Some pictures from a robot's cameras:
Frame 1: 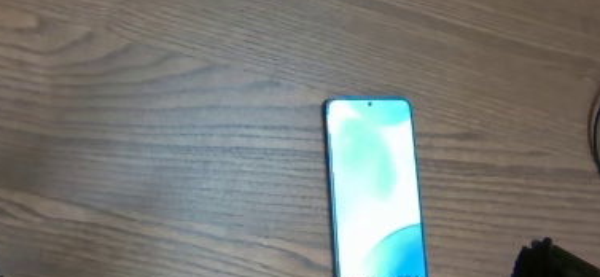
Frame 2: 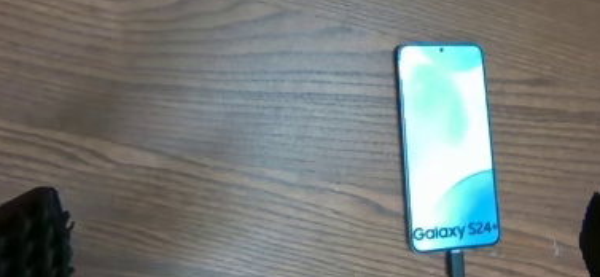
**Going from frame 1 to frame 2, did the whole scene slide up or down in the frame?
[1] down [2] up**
2

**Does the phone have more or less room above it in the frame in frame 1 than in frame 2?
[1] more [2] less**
1

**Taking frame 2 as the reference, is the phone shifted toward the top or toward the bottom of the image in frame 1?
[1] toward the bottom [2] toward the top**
1

